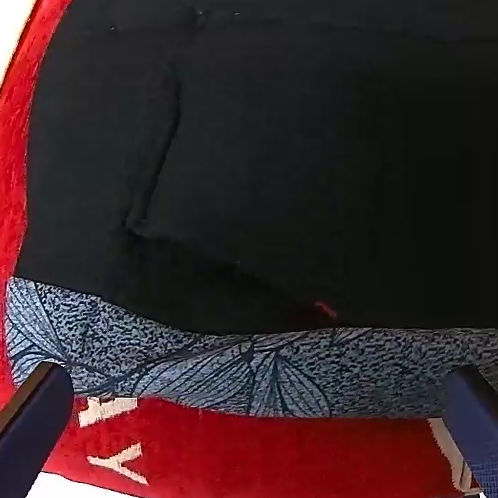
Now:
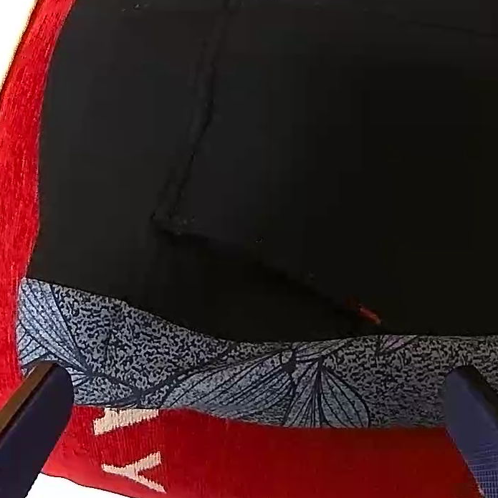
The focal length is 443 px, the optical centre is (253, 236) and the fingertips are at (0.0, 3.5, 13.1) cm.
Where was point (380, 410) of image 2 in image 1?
[339, 399]
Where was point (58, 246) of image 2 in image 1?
[41, 249]
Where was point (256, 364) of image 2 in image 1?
[217, 353]
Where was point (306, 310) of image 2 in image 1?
[267, 305]
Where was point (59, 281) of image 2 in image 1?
[42, 280]
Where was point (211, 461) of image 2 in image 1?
[187, 452]
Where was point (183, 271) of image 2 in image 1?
[152, 269]
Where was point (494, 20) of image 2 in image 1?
[455, 25]
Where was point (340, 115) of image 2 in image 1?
[299, 123]
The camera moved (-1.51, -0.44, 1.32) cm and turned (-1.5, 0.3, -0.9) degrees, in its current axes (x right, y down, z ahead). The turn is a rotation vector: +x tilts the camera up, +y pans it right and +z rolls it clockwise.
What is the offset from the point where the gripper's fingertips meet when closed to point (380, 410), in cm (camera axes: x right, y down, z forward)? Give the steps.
Match in image 1: (339, 399)
Lens distortion: too large to triangulate
Depth by eye ≈ 14.7 cm
Right of the camera ≈ 4.6 cm
Down from the camera ≈ 6.3 cm
From the fingertips = (right, down, depth) - fingertips = (4.6, 6.3, 14.7) - (0.0, 3.5, 13.1) = (4.6, 2.8, 1.6) cm
Between the fingers? no
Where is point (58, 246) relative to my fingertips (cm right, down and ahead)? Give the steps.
Match in image 1: (41, 249)
Lens distortion: too large to triangulate
Depth by eye ≈ 14.9 cm
Right of the camera ≈ -7.1 cm
Down from the camera ≈ 0.4 cm
From the fingertips = (right, down, depth) - fingertips = (-7.1, 0.4, 14.9) - (0.0, 3.5, 13.1) = (-7.1, -3.1, 1.8) cm
Between the fingers? no
